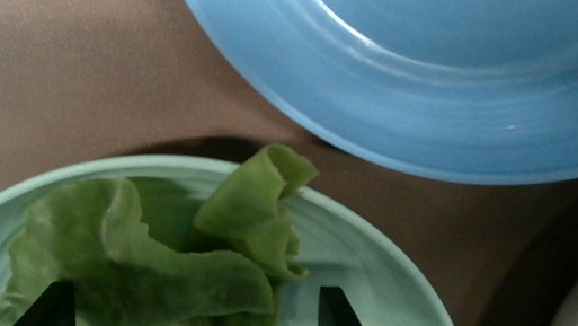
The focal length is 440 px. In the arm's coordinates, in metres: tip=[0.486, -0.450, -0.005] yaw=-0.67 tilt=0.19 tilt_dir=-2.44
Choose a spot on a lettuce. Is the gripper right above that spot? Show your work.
Lettuce: at (177, 305)
Spot straight below the gripper: (196, 308)
Error right in the picture ≈ -0.004 m
Error up in the picture ≈ 0.015 m
Picture right, in the arm's axes = (cos(yaw), sin(yaw)) = (cos(-0.67), sin(-0.67)) = (0.784, -0.621)
Picture up, in the arm's axes = (-sin(yaw), cos(yaw)) = (0.621, 0.784)
Move = error right × picture right + error up × picture up = -0.004 × (0.784, -0.621) + 0.015 × (0.621, 0.784) = (0.006, 0.014) m
New position = tip + move = (0.486, -0.450) + (0.006, 0.014) = (0.492, -0.436) m
Length of the move = √(0.006² + 0.014²) = 0.015 m
Lined up (within 0.02 m)? 0.015 < 0.02, so yes
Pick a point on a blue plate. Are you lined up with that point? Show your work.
Blue plate: at (397, 6)
Spot straight below the gripper: (196, 308)
Error right in the picture ≈ 0.064 m
Error up in the picture ≈ 0.107 m
Picture right, in the arm's axes = (cos(yaw), sin(yaw)) = (cos(-0.67), sin(-0.67)) = (0.784, -0.621)
Picture up, in the arm's axes = (-sin(yaw), cos(yaw)) = (0.621, 0.784)
Move = error right × picture right + error up × picture up = 0.064 × (0.784, -0.621) + 0.107 × (0.621, 0.784) = (0.117, 0.044) m
New position = tip + move = (0.486, -0.450) + (0.117, 0.044) = (0.603, -0.406) m
Length of the move = √(0.117² + 0.044²) = 0.125 m
Lined up (within 0.02 m)? 0.125 ≥ 0.02, so no
